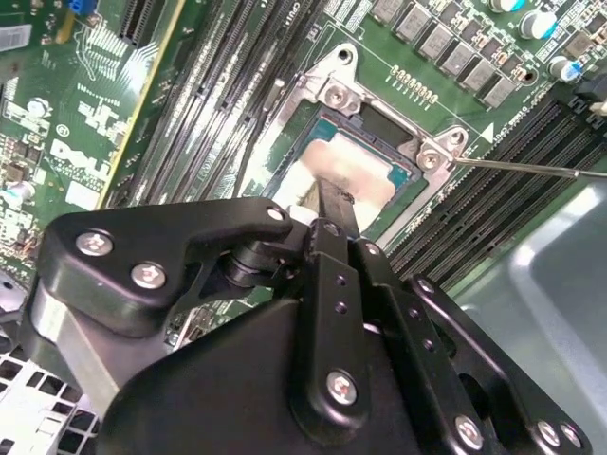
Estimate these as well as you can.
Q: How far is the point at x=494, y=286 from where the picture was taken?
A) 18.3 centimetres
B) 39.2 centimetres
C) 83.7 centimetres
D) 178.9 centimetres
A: A
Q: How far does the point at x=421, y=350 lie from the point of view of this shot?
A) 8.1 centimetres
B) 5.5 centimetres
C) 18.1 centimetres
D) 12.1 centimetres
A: A
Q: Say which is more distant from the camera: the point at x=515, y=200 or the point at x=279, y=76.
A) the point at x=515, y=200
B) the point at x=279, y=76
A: A
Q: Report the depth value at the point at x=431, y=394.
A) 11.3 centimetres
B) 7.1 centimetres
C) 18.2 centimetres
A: B
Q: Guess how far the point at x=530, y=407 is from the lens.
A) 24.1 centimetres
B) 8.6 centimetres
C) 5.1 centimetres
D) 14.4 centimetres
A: B
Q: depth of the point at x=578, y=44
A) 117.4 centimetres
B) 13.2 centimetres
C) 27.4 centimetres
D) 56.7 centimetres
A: B
